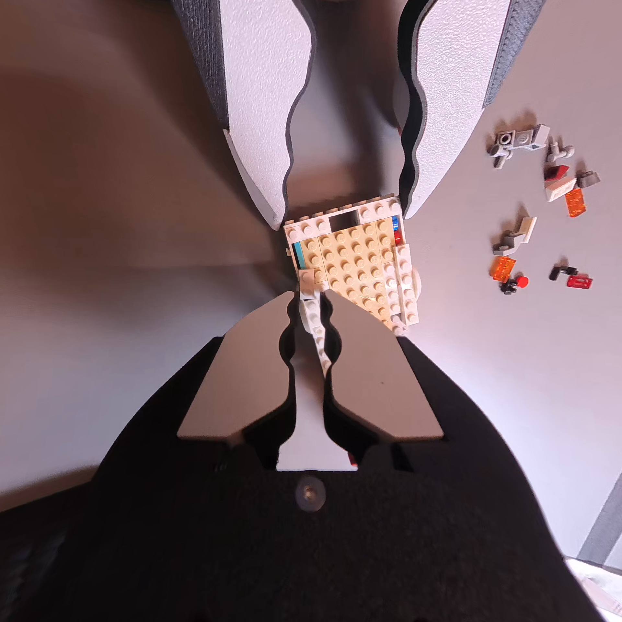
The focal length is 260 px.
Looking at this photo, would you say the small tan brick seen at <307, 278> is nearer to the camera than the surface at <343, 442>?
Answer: nope
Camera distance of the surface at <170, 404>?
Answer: The camera is 7.1 centimetres from the surface at <170, 404>.
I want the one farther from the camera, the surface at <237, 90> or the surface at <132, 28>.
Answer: The surface at <132, 28> is further away.
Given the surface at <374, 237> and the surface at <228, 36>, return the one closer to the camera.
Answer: The surface at <228, 36>, it seems.
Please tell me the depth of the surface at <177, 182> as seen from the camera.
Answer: 14.1 centimetres, roughly.
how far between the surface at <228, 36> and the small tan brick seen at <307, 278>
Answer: It comes to 9.3 centimetres.
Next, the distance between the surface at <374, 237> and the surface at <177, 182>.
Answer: They're about 11.1 centimetres apart.
